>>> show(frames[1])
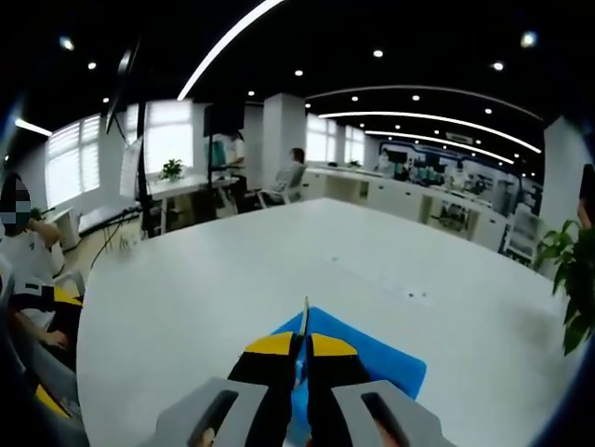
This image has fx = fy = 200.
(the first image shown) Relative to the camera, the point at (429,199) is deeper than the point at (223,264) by 2.07m.
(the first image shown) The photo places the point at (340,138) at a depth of 5.61m.
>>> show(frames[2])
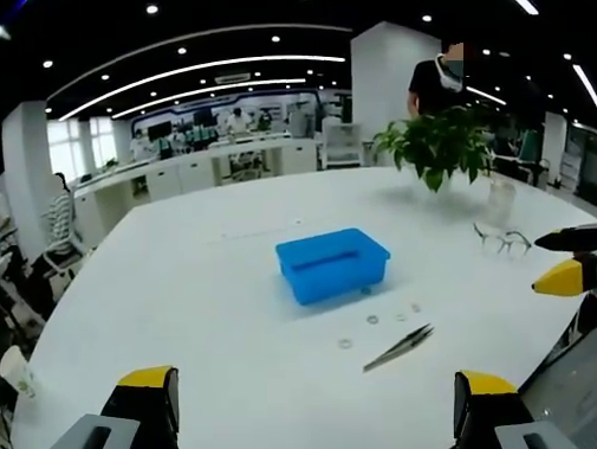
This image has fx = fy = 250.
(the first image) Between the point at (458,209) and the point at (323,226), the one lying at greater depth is the point at (458,209).
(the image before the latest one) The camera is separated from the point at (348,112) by 4.50m.
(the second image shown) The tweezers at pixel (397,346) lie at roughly 0.28m from the camera.
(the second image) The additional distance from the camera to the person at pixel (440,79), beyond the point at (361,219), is 0.56m.
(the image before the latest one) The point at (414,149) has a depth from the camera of 4.61m.
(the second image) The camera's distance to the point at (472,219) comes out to 0.62m.
